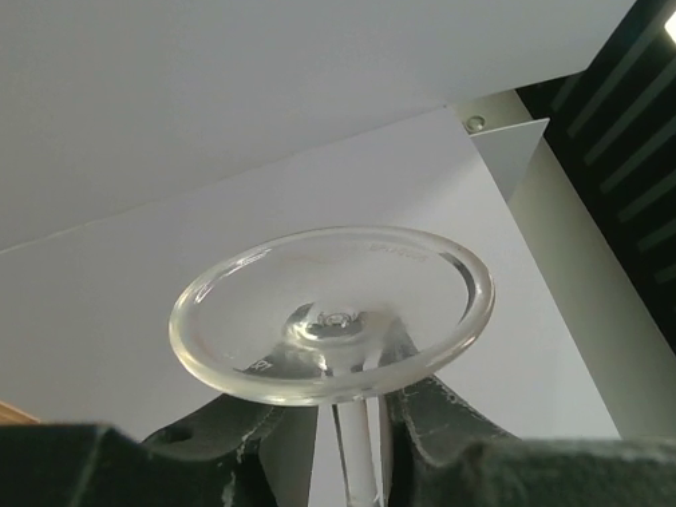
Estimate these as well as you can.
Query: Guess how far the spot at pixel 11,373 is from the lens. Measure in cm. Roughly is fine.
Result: 71 centimetres
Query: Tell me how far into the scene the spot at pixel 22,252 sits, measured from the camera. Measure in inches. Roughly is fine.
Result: 30 inches
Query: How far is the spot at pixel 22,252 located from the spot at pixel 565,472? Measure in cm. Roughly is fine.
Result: 87 centimetres
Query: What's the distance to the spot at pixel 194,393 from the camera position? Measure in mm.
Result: 706 millimetres
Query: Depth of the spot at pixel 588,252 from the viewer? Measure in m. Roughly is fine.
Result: 2.16 metres
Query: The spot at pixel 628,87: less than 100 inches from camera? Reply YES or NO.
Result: YES
